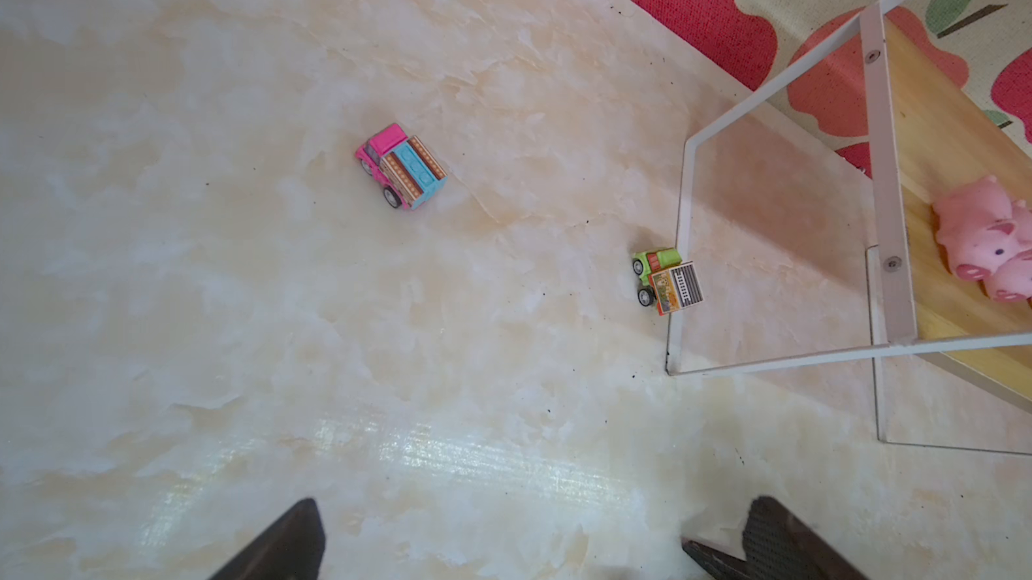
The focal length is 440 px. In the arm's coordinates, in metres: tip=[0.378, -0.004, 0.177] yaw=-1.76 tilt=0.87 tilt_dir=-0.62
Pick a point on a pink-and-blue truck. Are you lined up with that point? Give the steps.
Pink-and-blue truck: at (396, 157)
Spot straight below the gripper: (396, 456)
Gap right in the image ≈ -0.019 m
Gap up in the image ≈ 0.147 m
Image right, in the arm's axes = (cos(yaw), sin(yaw)) = (cos(-1.76), sin(-1.76)) = (-0.188, -0.982)
Image up, in the arm's axes = (-sin(yaw), cos(yaw)) = (0.982, -0.188)
Move = gap right × image right + gap up × image up = -0.019 × (-0.188, -0.982) + 0.147 × (0.982, -0.188) = (0.148, -0.009) m
Goal = tip + move = (0.378, -0.004) + (0.148, -0.009) = (0.526, -0.013) m
Length of the move = √(0.148² + (-0.009)²) = 0.148 m
Lined up (within 0.02 m)? 0.148 ≥ 0.02, so no
